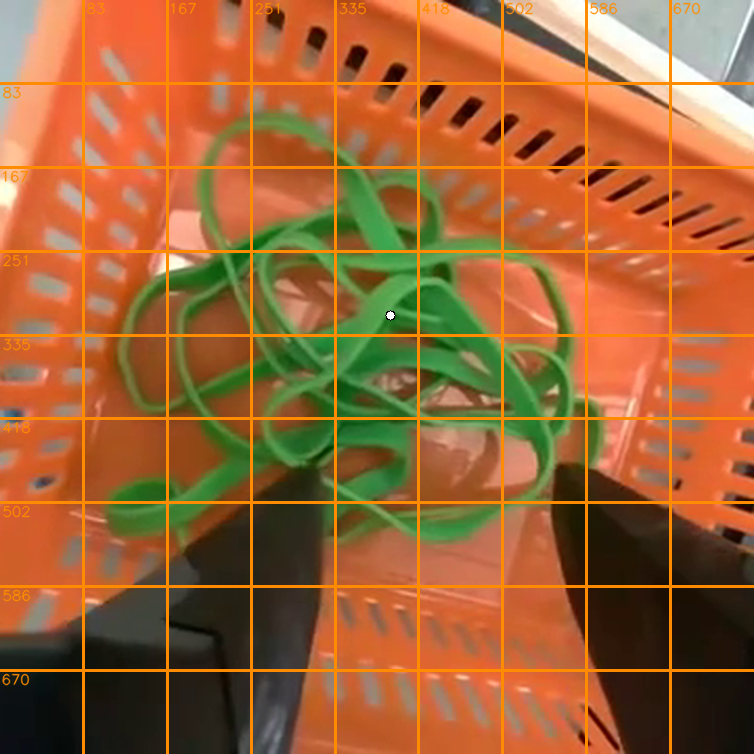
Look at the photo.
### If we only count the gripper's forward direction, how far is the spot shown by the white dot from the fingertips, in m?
0.04 metres.

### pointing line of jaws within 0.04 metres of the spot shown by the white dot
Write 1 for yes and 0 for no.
1

